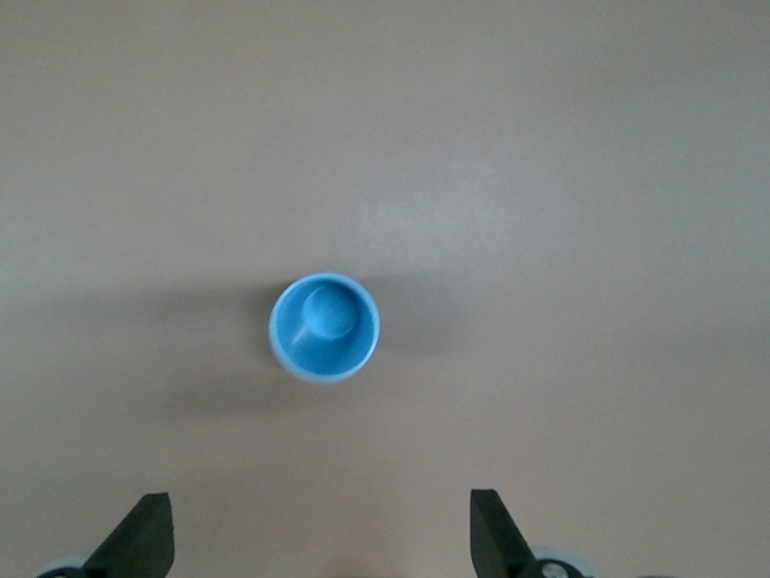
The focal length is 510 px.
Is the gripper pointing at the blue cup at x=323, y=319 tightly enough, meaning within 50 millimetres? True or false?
True.

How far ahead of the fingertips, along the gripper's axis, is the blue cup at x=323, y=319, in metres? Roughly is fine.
0.32

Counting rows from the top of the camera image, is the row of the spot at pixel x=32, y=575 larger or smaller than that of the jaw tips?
Larger.

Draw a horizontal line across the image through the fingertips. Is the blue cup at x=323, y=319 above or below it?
Above.

